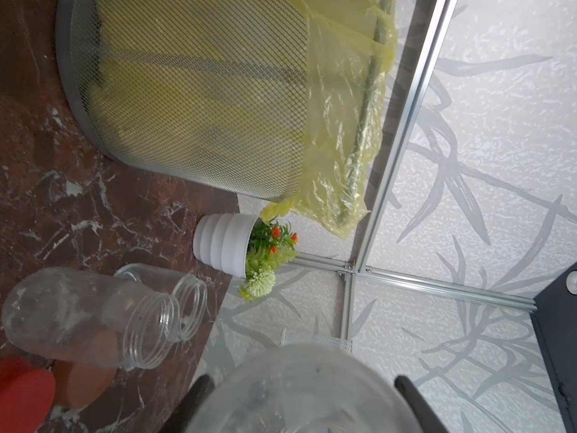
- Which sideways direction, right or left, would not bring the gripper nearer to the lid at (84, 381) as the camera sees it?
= right
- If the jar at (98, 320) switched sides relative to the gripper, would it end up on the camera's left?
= no
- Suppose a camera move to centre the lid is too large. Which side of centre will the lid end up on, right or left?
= right
